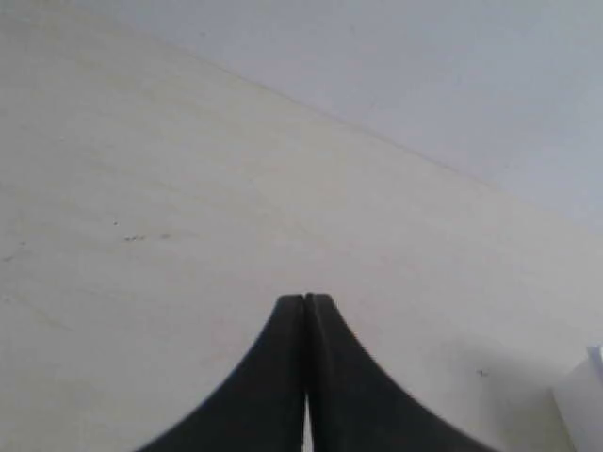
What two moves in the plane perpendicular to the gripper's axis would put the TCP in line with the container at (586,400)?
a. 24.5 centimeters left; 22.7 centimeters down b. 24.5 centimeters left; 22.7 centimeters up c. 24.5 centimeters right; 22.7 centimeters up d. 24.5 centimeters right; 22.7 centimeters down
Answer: d
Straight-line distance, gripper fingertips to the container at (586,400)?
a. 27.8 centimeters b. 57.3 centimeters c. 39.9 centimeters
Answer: c
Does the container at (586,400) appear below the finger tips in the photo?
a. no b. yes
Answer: b
